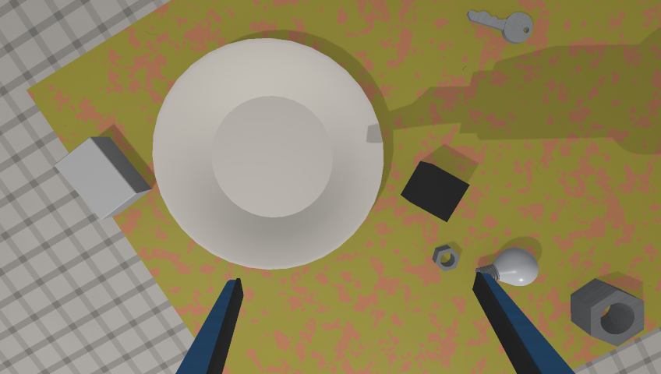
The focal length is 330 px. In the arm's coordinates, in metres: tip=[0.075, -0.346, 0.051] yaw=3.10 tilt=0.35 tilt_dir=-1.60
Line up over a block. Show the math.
Block: at (434, 190)
Going straight down, the gripper lands at: (342, 210)
Error right in the picture ≈ 0.059 m
Error up in the picture ≈ 0.014 m
Picture right, in the arm's axes = (cos(yaw), sin(yaw)) = (cos(3.10), sin(3.10)) = (-0.999, 0.042)
Picture up, in the arm's axes = (-sin(yaw), cos(yaw)) = (-0.042, -0.999)
Move = error right × picture right + error up × picture up = 0.059 × (-0.999, 0.042) + 0.014 × (-0.042, -0.999) = (-0.060, -0.012) m
New position = tip + move = (0.075, -0.346) + (-0.060, -0.012) = (0.015, -0.358) m
Length of the move = √((-0.060)² + (-0.012)²) = 0.061 m
Lined up to begin with (within 0.02 m)? 0.061 ≥ 0.02, so no
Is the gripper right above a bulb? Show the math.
Bulb: at (513, 267)
Going straight down, the gripper lands at: (342, 210)
Error right in the picture ≈ 0.117 m
Error up in the picture ≈ -0.042 m
Picture right, in the arm's axes = (cos(yaw), sin(yaw)) = (cos(3.10), sin(3.10)) = (-0.999, 0.042)
Picture up, in the arm's axes = (-sin(yaw), cos(yaw)) = (-0.042, -0.999)
Move = error right × picture right + error up × picture up = 0.117 × (-0.999, 0.042) + (-0.042) × (-0.042, -0.999) = (-0.115, 0.047) m
New position = tip + move = (0.075, -0.346) + (-0.115, 0.047) = (-0.040, -0.299) m
Length of the move = √((-0.115)² + 0.047²) = 0.124 m
Lined up (within 0.02 m)? 0.124 ≥ 0.02, so no
